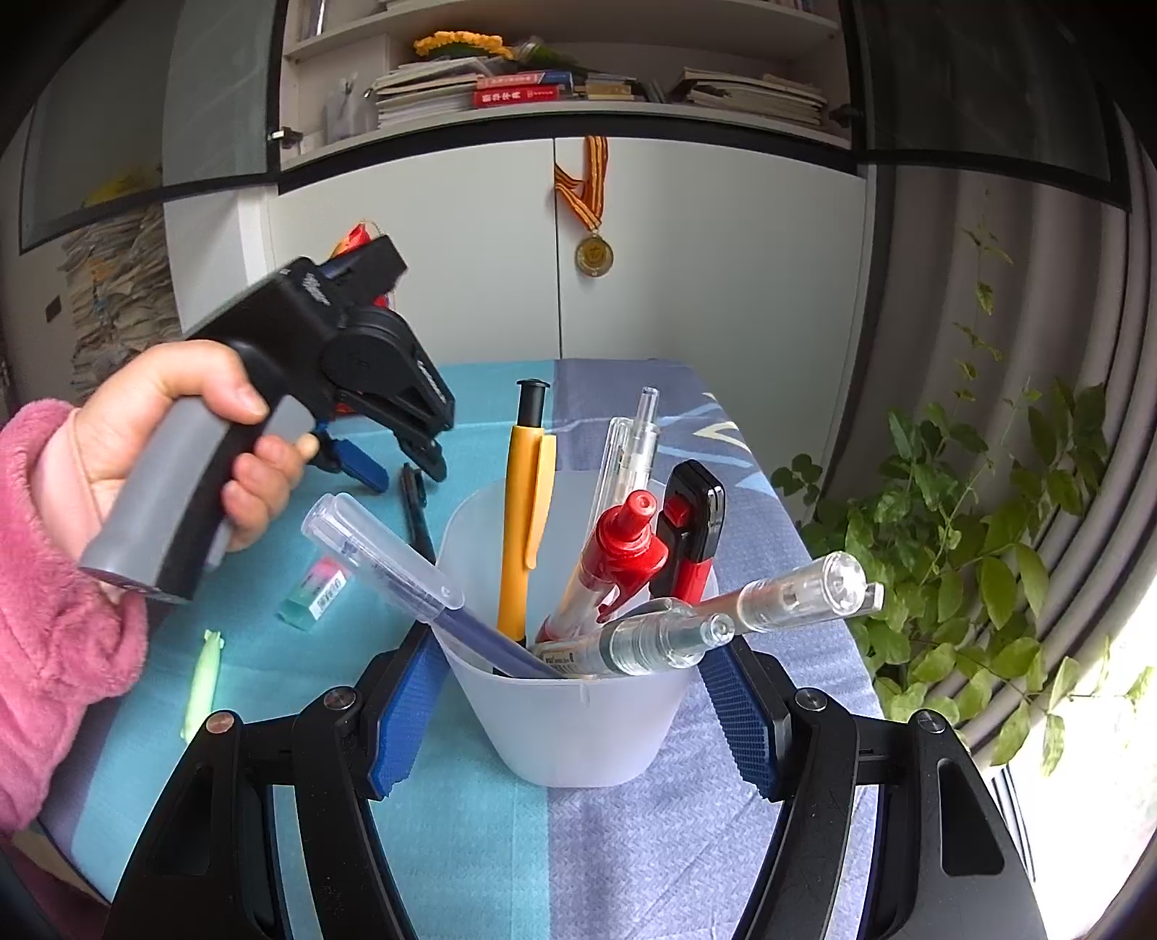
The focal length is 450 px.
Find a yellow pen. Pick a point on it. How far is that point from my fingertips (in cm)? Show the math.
Where the fingertips would meet: pixel (579, 617), depth: about 12.9 cm
Yellow pen: pixel (532, 448), depth: about 11.8 cm
Ahead = object depth - fingertip depth = 11.8 - 12.9 = -1.1 cm
Right of the fingertips: about -1.3 cm
Down from the fingertips: about -4.9 cm
Distance = sqrt(ahead^2 + right^2 + down^2) = sqrt((-1.1)^2 + (-1.3)^2 + (-4.9)^2) = 5.2 cm
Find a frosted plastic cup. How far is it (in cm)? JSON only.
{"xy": [560, 732], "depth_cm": 10.4}
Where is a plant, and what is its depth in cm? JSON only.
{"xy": [954, 566], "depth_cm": 34.8}
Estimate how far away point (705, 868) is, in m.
0.108
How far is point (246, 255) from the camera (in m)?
0.534
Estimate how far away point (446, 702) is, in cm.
16.8
